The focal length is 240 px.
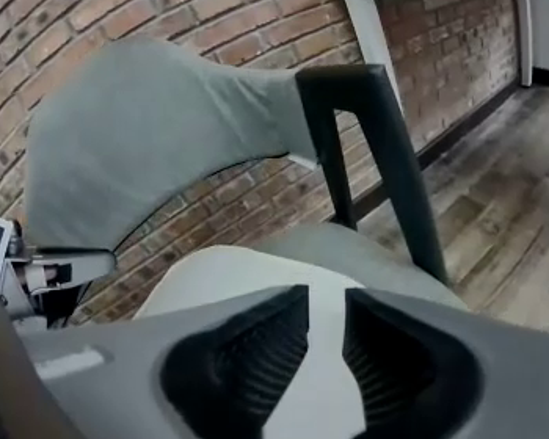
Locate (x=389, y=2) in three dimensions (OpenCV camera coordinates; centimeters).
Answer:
(30.9, -61.5, 44.2)

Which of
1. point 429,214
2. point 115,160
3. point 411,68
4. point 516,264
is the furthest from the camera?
point 411,68

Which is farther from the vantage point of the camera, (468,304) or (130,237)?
(130,237)

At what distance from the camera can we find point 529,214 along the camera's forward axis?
0.479 metres

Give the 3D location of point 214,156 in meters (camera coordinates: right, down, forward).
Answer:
(-0.095, -0.095, 0.356)

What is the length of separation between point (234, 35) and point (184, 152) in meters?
0.307

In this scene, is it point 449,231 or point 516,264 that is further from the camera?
point 449,231

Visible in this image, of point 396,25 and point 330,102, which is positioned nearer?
point 330,102

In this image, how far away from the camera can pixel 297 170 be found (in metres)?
0.659

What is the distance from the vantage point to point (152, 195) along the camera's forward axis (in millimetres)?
381

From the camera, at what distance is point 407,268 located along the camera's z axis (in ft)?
0.702

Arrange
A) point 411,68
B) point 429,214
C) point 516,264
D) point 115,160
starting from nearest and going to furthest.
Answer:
point 429,214 → point 115,160 → point 516,264 → point 411,68

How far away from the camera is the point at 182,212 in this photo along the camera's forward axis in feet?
2.059

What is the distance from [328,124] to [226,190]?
0.453 meters

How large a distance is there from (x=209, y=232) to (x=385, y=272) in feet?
1.810

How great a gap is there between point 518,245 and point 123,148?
0.944 m

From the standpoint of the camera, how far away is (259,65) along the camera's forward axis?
1.569 feet

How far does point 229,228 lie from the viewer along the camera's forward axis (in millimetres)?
698

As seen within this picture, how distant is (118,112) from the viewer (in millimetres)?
315

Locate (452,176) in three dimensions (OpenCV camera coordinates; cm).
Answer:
(66.4, -14.0, 72.1)

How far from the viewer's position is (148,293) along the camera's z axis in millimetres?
737

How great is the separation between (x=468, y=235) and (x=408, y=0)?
30.00 inches

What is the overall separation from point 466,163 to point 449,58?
42.2 centimetres
